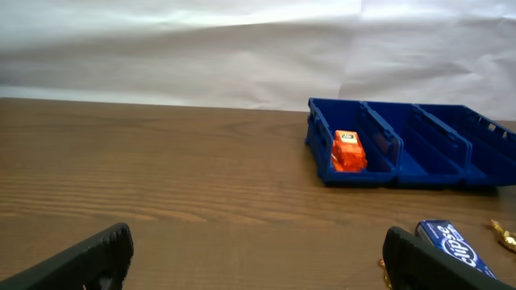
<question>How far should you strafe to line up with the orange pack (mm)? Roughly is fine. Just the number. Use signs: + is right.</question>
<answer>127</answer>
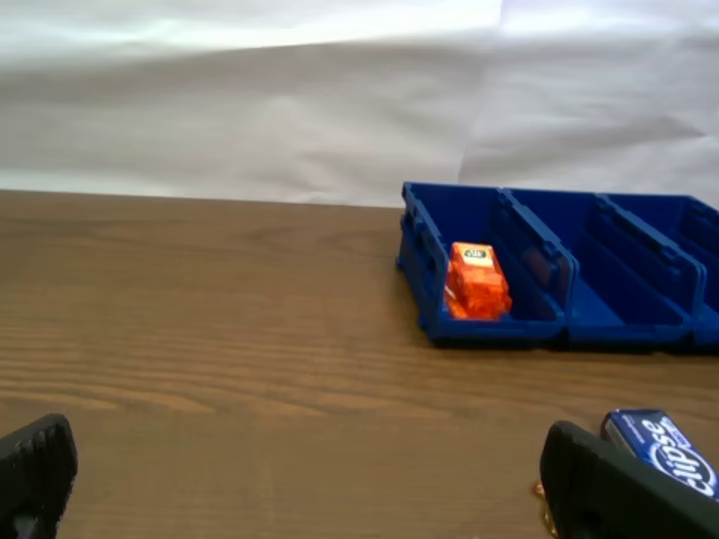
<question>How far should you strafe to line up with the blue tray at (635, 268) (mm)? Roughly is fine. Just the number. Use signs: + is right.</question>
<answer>277</answer>
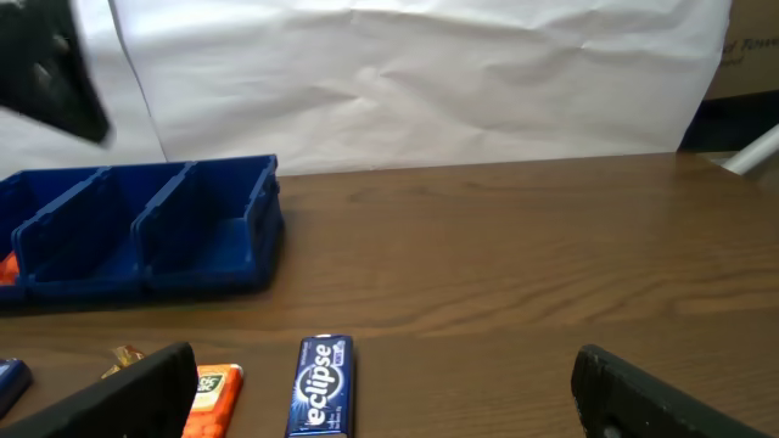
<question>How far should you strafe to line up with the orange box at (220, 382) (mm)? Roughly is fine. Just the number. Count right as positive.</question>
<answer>-117</answer>
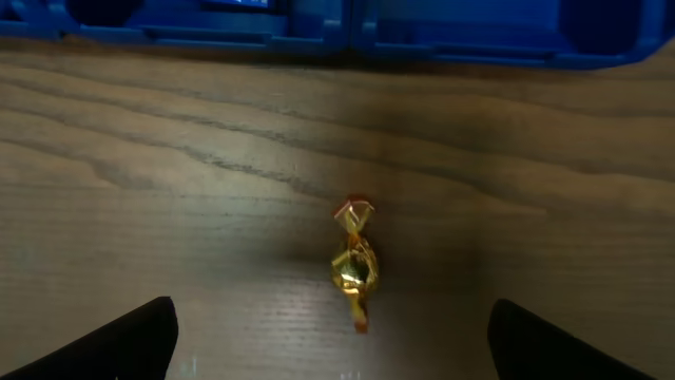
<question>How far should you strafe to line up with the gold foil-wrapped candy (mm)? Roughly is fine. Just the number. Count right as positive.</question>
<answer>7</answer>
